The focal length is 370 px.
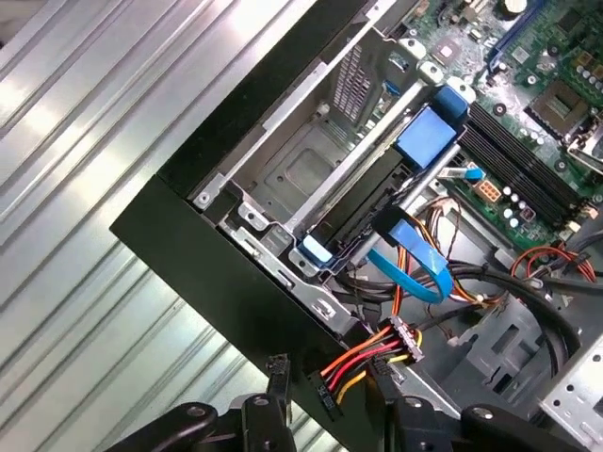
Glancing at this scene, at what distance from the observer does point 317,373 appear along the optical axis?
163 millimetres

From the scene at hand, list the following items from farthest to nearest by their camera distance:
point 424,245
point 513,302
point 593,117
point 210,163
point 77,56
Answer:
point 77,56 → point 593,117 → point 513,302 → point 210,163 → point 424,245

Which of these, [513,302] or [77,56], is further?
[77,56]

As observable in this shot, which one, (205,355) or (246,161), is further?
(205,355)

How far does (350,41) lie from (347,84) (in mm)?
94

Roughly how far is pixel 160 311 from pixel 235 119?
0.245m

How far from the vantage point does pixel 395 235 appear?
0.478 ft

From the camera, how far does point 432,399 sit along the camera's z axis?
182mm

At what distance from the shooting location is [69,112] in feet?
1.186

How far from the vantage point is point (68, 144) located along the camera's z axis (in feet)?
1.185

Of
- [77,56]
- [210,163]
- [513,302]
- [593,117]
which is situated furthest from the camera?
[77,56]

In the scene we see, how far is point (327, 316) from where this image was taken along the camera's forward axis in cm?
18.4

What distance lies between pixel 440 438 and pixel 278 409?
0.141ft

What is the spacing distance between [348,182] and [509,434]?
0.139 metres

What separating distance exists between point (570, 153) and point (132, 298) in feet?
1.417

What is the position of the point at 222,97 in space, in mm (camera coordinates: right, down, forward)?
(-77, -130, 363)

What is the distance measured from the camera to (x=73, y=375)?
0.357 metres

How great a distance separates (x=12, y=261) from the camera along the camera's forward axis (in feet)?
1.181

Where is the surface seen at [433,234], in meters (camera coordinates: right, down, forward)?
(0.115, 0.003, 0.323)

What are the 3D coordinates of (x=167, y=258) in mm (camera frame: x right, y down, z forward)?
(-65, 14, 181)

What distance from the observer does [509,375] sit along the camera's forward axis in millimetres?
338

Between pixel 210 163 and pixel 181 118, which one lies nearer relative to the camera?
pixel 210 163

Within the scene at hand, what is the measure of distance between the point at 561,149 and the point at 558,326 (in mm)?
184
